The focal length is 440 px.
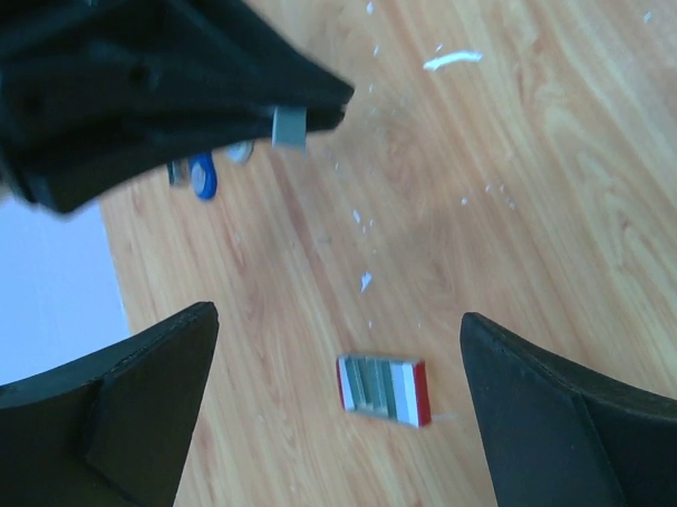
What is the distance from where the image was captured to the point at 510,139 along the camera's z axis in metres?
0.207

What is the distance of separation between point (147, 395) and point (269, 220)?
268 mm

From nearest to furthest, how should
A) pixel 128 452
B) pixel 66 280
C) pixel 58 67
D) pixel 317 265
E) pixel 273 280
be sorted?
pixel 128 452 → pixel 58 67 → pixel 317 265 → pixel 273 280 → pixel 66 280

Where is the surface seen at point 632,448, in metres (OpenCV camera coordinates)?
(0.041, 0.027, 0.060)

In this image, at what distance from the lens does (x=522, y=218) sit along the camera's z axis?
205mm

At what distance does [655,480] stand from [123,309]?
2.311 feet

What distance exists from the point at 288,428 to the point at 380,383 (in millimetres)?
132

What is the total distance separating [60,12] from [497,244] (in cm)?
19.7

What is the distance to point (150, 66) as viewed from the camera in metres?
0.143

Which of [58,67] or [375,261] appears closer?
[58,67]

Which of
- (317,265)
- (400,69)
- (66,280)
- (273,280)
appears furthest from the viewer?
(66,280)

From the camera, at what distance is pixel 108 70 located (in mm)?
136

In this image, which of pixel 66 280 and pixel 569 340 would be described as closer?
pixel 569 340

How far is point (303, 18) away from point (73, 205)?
22.0 centimetres

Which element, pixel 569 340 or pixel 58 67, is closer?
pixel 58 67

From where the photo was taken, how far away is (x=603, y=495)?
0.066m

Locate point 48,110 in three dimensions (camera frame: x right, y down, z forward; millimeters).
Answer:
(-88, -43, 132)

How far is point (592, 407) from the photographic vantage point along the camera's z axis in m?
0.070

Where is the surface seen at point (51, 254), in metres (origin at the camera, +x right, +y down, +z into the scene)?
(-0.417, 0.002, 0.629)

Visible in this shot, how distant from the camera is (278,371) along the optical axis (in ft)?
1.203

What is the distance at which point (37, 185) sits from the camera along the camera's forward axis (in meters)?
0.148

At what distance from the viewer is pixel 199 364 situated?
13.0cm

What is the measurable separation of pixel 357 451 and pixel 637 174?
0.786 ft
